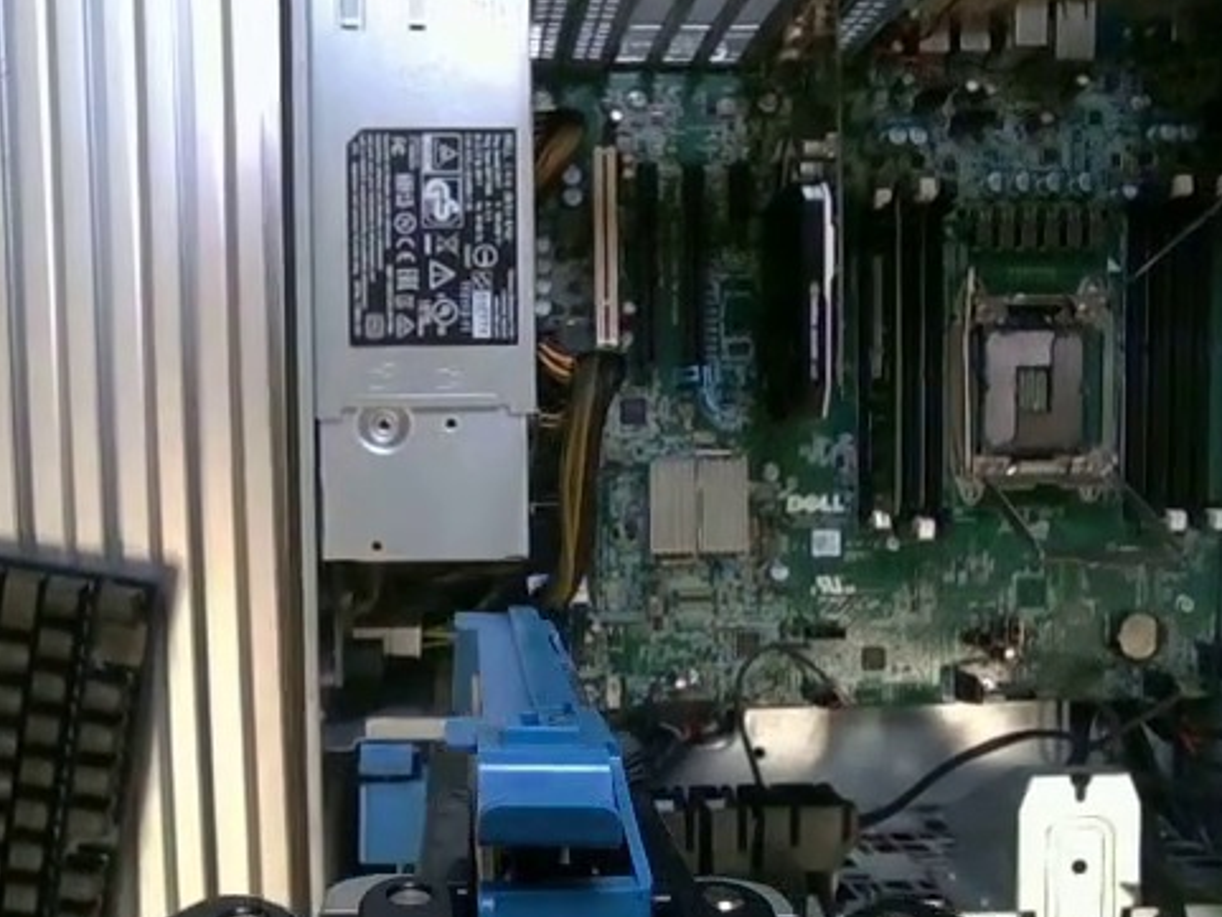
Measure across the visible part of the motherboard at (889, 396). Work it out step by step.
Real size: about 28.9 cm
Edge pixels: (885, 64), (893, 702)
Apparent size = sqrt((893 - 885)^2 + (702 - 64)^2) = 638 px
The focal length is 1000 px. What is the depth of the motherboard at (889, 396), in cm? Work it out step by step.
Distance from the camera = focal length * real size / apparent size = 1000 * 28.9 / 638 = 45.3 cm
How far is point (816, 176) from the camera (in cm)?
38.9
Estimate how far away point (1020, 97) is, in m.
0.446
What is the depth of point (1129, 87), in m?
0.450
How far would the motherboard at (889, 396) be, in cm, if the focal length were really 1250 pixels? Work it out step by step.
Distance from the camera = focal length * real size / apparent size = 1250 * 28.9 / 638 = 56.6 cm
